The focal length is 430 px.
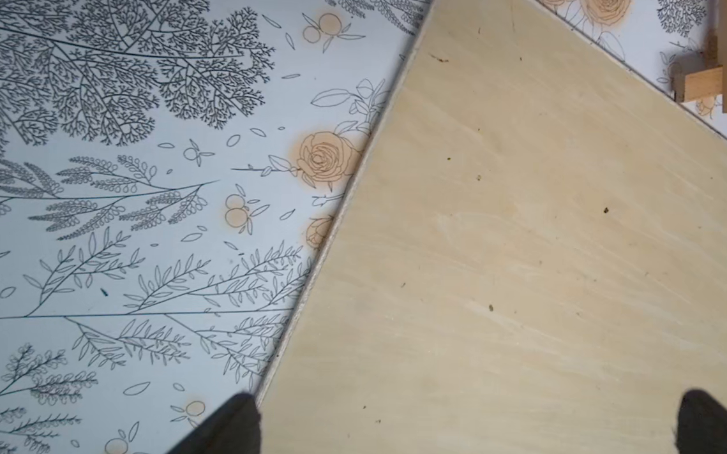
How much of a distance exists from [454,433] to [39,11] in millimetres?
300

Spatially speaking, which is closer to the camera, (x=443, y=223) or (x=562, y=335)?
(x=443, y=223)

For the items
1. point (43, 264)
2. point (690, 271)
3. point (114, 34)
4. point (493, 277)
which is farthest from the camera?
point (690, 271)

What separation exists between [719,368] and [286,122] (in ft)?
1.229

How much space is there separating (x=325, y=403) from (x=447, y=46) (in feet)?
0.667

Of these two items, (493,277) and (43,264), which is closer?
(43,264)

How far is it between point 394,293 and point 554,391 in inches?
5.39

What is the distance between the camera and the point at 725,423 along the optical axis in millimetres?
73

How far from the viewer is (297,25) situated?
22.9 centimetres

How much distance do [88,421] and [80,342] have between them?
3.8cm

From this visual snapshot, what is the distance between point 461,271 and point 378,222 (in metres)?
0.060

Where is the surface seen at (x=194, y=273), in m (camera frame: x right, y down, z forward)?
(-0.082, 0.020, 0.252)

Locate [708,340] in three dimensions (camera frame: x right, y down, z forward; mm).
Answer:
(275, 88, 305)

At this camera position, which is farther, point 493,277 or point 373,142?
point 493,277

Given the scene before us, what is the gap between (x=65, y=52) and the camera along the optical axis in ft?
0.729

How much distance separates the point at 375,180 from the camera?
0.808ft

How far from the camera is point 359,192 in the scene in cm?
24.7

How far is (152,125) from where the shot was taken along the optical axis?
0.233m

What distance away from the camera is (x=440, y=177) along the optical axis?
9.85 inches

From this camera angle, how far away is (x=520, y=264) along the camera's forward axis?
269 mm

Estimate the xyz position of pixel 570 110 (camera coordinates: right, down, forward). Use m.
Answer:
(0.133, -0.069, 0.250)

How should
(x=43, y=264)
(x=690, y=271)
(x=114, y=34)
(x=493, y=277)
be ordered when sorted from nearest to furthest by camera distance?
(x=114, y=34)
(x=43, y=264)
(x=493, y=277)
(x=690, y=271)

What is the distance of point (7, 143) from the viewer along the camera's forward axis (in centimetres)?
22.9
